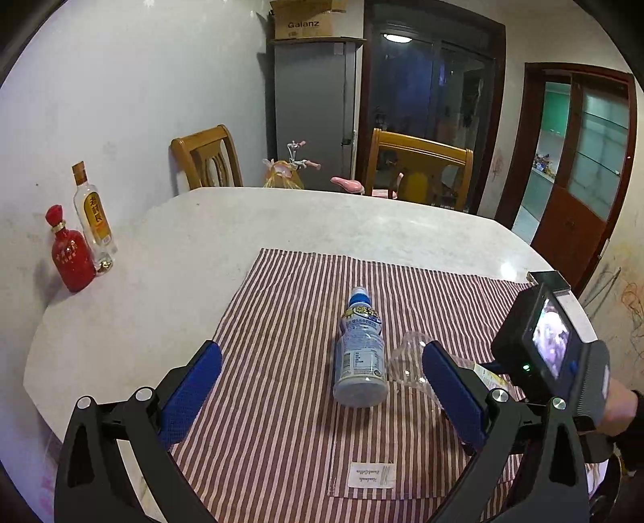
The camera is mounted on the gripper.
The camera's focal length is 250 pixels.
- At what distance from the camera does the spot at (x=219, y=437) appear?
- 0.7 ft
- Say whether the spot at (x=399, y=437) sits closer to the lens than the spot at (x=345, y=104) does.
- yes
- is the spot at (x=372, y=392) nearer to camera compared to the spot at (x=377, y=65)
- yes
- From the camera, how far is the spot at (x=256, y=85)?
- 4.2 ft
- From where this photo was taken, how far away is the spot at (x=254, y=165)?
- 5.1 ft
